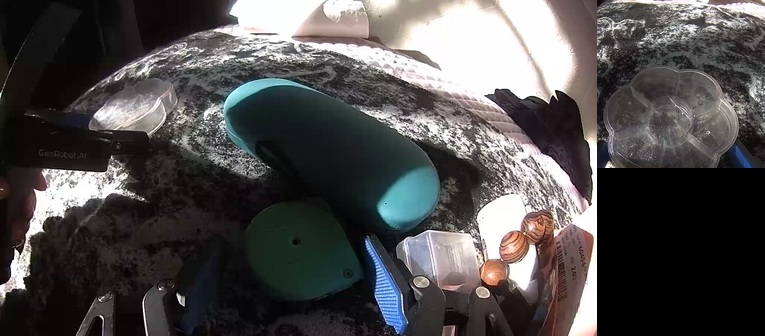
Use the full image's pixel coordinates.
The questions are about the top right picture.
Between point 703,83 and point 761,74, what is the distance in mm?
81

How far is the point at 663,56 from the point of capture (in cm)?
14.8

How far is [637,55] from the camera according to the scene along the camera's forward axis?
147mm

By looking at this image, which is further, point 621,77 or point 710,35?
point 710,35

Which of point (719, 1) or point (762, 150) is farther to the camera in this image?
point (719, 1)

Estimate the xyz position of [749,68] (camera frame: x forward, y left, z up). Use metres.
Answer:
(0.148, -0.076, 0.019)

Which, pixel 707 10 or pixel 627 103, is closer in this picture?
pixel 627 103

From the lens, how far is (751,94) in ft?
0.42

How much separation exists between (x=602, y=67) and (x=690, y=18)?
0.14 m

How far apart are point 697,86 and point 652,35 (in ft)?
0.32

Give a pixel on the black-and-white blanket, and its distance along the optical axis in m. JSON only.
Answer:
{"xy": [690, 42], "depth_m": 0.165}

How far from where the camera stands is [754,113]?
4.57 inches

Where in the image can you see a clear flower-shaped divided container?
(670,126)

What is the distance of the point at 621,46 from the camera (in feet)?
0.51

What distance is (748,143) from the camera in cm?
9.9

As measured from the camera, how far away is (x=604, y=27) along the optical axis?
186 millimetres

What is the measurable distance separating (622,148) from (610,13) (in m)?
0.24

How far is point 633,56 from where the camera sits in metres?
0.15

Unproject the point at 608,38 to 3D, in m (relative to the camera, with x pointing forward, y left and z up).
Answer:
(0.168, 0.094, 0.063)
